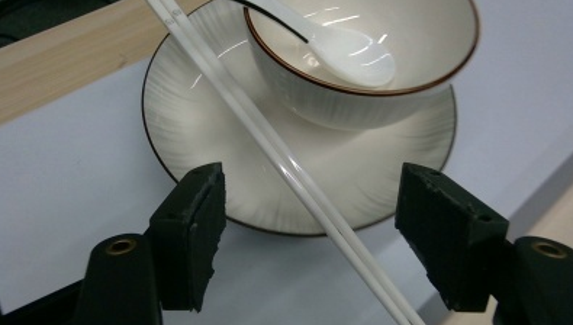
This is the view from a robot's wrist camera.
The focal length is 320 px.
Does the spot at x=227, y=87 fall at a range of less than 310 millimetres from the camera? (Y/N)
Y
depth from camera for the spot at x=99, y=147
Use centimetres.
Roughly 19.5 centimetres.
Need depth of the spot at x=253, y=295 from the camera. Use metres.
Close to 0.163 metres.
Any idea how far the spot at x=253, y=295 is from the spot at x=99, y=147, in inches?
Best guess: 5.2 inches.
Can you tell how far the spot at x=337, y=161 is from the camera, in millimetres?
I'd say 190 millimetres.
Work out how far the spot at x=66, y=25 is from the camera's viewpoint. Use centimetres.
It's 26.4 centimetres away.
